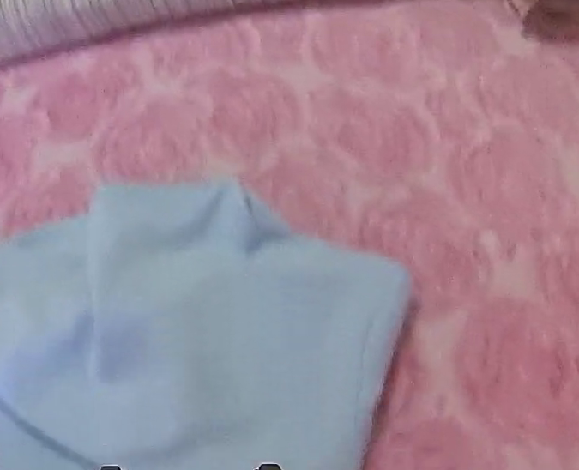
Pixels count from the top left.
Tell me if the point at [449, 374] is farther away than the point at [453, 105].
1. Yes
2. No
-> 2
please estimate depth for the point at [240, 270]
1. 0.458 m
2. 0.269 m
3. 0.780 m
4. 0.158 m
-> 1
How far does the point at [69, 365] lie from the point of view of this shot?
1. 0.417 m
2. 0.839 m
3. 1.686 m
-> 1
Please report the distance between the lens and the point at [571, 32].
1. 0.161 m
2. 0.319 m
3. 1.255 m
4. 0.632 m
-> 4
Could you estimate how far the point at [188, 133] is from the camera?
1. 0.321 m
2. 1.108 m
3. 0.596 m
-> 3
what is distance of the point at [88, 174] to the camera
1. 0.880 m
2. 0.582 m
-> 2
